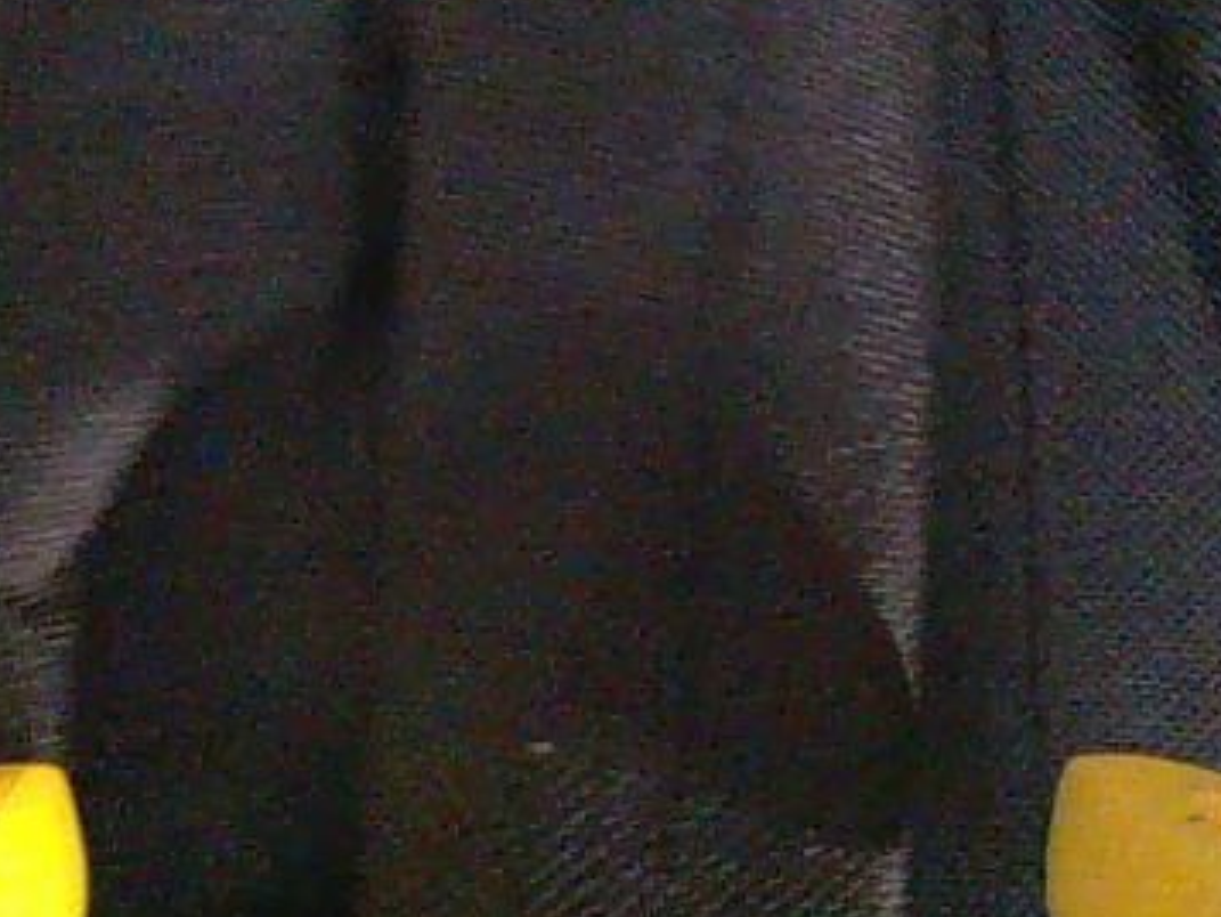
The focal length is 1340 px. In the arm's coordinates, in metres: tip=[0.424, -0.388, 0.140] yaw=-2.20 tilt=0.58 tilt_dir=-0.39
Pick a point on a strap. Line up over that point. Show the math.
Strap: at (668, 196)
Where the gripper would land: (567, 821)
Gap right in the picture ~ 0.008 m
Gap up in the picture ~ 0.044 m
Picture right, in the arm's axes = (cos(yaw), sin(yaw)) = (cos(-2.20), sin(-2.20)) = (-0.589, -0.808)
Picture up, in the arm's axes = (-sin(yaw), cos(yaw)) = (0.808, -0.589)
Move = gap right * picture right + gap up * picture up = 0.008 * (-0.589, -0.808) + 0.044 * (0.808, -0.589) = (0.031, -0.032) m
Goal = tip + move = (0.424, -0.388) + (0.031, -0.032) = (0.455, -0.420) m
Distance to move = sqrt(0.031**2 + (-0.032)**2) = 0.045 m
Lined up already (within 0.02 m)? 0.045 >= 0.02, so no
